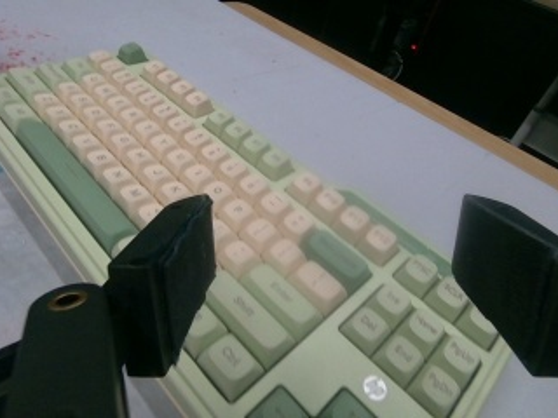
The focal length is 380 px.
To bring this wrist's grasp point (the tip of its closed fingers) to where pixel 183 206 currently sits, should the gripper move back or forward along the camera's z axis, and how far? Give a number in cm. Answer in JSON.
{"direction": "back", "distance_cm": 1.9}

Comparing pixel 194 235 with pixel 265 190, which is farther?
pixel 265 190

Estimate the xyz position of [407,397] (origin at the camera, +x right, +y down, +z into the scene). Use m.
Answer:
(0.054, 0.080, 0.156)

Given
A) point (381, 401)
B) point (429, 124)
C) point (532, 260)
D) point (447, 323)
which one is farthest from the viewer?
point (429, 124)

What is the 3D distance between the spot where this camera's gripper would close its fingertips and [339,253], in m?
0.089

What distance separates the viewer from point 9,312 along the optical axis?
18.4 centimetres

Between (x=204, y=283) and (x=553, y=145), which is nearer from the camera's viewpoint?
(x=204, y=283)

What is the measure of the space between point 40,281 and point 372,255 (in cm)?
17.1

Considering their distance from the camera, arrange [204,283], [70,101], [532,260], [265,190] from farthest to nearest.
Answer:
1. [70,101]
2. [265,190]
3. [204,283]
4. [532,260]

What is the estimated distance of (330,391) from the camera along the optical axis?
15.5 cm

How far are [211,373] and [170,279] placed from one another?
98mm

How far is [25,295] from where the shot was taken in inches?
7.54

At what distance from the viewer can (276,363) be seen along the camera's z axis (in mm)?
161

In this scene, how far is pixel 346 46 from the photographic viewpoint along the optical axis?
1.786 m

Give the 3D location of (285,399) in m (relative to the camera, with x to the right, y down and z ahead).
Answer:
(0.003, 0.074, 0.147)

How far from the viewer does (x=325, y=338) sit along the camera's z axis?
171 millimetres

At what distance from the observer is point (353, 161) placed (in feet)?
1.082

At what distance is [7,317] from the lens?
0.182 metres

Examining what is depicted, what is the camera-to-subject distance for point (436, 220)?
290 mm

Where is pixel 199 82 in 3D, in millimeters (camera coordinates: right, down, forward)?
(-79, -128, 388)

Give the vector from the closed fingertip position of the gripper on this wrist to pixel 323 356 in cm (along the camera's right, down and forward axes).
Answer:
(0.3, 5.8, 5.4)

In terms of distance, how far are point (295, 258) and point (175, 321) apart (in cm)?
12.4

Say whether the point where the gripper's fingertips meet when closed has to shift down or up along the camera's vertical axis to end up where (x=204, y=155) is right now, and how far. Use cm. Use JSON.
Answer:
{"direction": "up", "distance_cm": 4.0}

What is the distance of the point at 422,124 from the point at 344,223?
0.250 meters

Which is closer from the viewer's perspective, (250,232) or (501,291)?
(501,291)

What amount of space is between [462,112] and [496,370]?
171.9 cm
